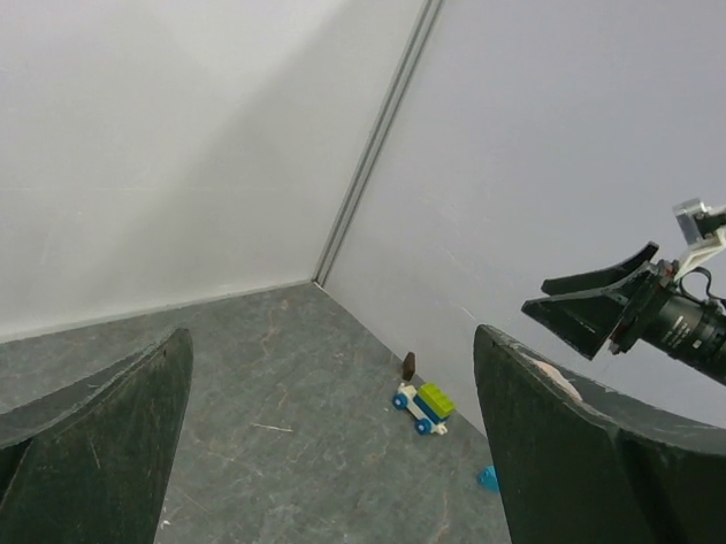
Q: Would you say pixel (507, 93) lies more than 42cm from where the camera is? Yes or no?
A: yes
